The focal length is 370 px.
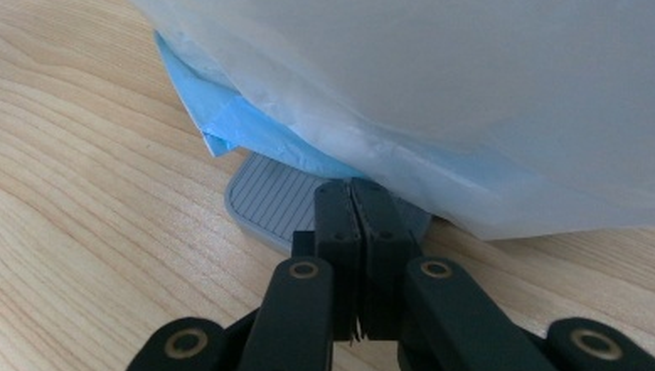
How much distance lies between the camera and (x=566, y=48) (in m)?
0.043

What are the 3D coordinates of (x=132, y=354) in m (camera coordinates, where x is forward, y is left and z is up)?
(0.110, 0.060, -0.052)

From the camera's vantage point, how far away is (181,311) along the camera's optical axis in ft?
0.384

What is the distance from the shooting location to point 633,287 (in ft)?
0.363

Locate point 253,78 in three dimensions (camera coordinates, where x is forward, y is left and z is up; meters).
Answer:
(0.093, 0.019, 0.027)

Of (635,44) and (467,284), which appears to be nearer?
(635,44)

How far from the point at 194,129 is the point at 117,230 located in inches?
2.23

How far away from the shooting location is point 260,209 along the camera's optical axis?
0.399 feet

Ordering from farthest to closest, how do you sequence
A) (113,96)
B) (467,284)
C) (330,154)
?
(113,96)
(330,154)
(467,284)

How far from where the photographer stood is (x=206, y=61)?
104mm

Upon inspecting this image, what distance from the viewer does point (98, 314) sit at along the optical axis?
11.9cm

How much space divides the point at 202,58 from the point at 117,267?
81mm

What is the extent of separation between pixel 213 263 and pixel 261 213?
0.026 m

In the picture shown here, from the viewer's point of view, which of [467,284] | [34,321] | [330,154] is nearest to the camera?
[467,284]

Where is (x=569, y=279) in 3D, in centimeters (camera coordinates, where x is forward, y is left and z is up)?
(11.4, -7.4, -2.9)

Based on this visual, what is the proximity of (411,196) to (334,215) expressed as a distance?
0.018 m

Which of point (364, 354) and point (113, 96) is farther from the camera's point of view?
point (113, 96)

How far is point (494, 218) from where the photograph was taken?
8.7cm

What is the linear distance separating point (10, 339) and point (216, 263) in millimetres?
70

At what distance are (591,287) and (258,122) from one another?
0.111 meters

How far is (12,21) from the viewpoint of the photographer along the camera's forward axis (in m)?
0.254

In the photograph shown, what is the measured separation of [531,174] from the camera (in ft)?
0.235

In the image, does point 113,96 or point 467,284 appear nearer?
point 467,284
